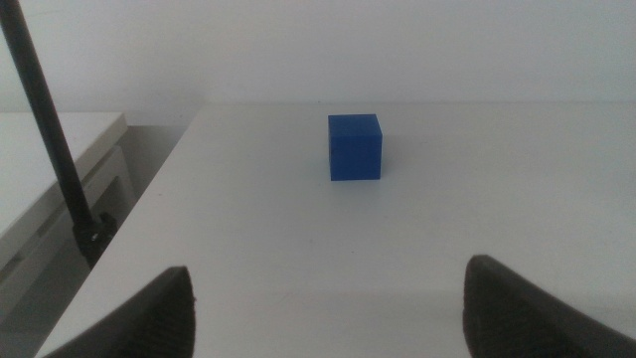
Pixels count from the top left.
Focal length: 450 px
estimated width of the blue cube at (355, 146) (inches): 2.0
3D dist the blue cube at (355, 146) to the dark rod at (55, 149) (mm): 289
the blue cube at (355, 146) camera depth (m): 0.431
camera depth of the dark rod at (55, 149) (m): 0.436
